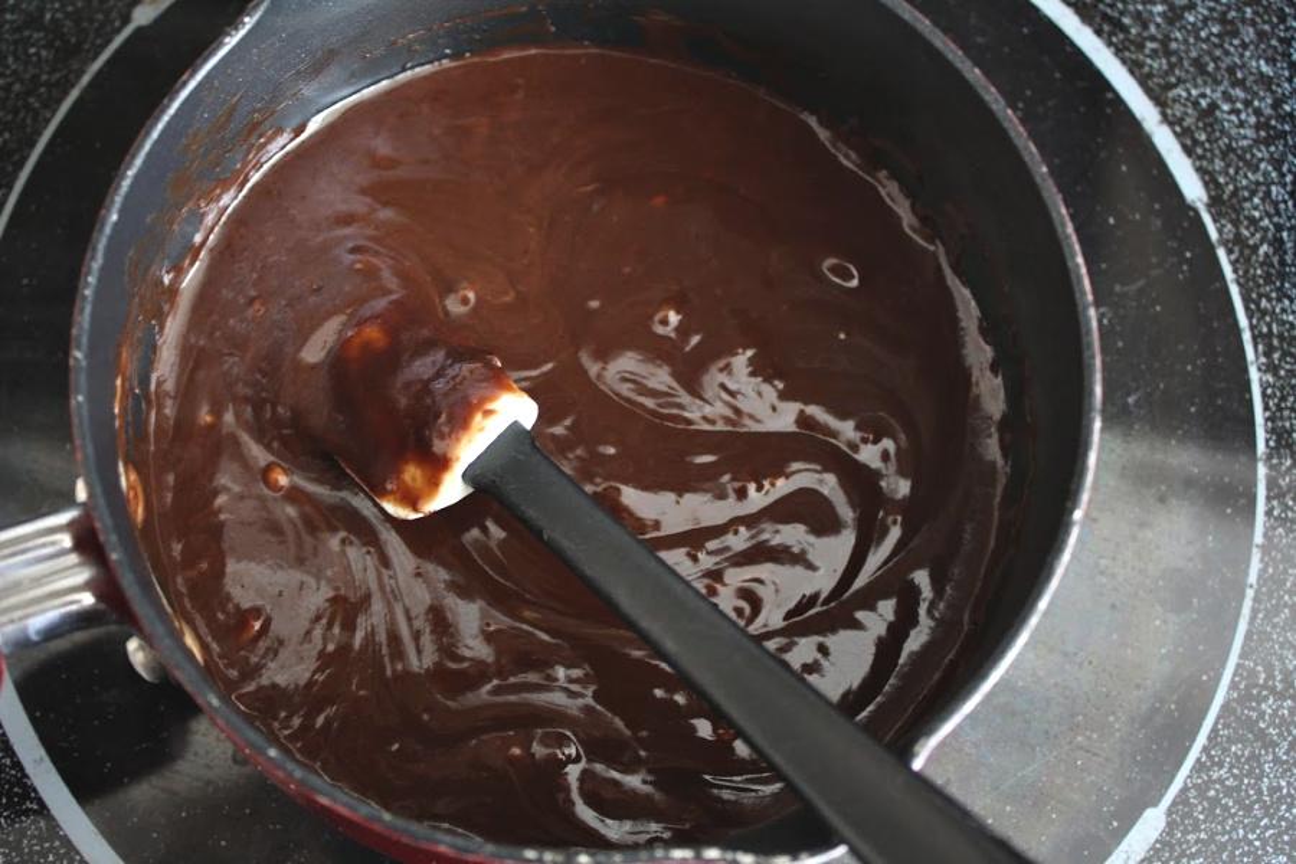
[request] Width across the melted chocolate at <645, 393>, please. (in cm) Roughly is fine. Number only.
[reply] 16
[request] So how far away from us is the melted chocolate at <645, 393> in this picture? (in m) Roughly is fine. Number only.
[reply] 0.34
